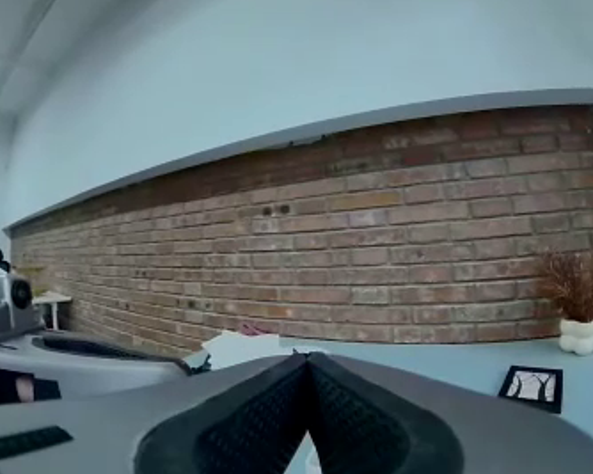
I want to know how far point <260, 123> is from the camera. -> about 852 mm
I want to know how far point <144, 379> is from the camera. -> about 114 mm
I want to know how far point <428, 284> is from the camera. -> about 730 mm
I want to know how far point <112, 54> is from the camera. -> about 1468 mm
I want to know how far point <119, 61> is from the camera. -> about 1392 mm
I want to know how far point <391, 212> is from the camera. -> about 790 mm
